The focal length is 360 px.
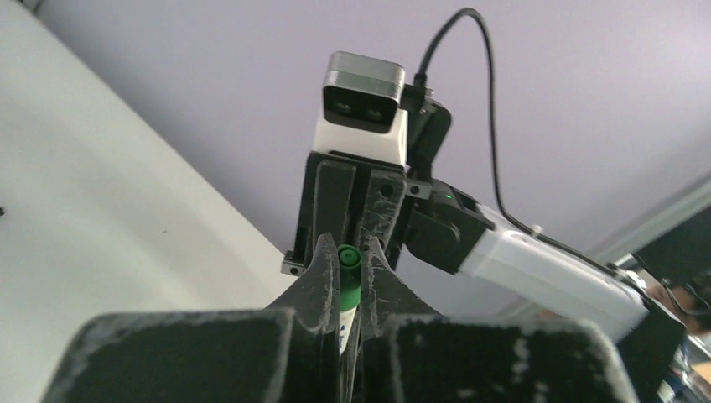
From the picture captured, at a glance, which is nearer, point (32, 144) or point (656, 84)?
point (32, 144)

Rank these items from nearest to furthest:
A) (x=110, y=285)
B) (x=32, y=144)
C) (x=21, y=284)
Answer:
(x=21, y=284), (x=110, y=285), (x=32, y=144)

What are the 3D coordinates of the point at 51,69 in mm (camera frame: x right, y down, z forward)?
(-425, -185, 496)

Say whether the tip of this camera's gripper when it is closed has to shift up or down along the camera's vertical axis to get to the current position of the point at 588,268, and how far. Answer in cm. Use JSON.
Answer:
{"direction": "down", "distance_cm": 4.2}

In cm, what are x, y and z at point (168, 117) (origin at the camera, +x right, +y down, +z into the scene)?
(-36.1, -16.4, 68.5)

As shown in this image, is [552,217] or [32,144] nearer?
[32,144]

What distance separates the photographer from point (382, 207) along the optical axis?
0.210 metres

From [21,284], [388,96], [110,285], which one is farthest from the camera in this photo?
[110,285]

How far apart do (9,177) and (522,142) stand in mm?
682

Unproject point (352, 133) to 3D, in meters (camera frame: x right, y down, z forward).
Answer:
(-0.003, -0.041, 0.215)

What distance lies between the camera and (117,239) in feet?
1.319

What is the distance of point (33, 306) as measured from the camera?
0.992 feet

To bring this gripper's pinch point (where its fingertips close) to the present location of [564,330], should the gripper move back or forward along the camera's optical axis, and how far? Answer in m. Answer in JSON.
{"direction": "back", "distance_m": 0.116}

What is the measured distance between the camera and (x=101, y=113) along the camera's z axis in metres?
0.513

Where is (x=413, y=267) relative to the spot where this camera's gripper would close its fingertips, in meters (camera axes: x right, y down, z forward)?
(0.114, 0.111, 0.570)

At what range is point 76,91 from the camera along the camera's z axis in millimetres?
504

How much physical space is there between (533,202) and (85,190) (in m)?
0.669

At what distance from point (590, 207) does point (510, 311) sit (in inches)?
9.72

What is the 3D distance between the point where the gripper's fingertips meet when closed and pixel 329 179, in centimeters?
6.6

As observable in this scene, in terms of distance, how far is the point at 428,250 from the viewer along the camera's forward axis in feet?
0.795

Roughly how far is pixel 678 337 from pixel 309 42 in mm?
614

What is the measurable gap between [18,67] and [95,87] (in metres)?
0.091

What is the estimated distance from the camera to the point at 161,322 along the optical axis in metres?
0.034

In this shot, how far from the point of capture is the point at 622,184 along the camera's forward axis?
0.606m

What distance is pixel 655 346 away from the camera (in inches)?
12.59

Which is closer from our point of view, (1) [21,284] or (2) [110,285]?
(1) [21,284]

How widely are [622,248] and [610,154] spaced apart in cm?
17.3
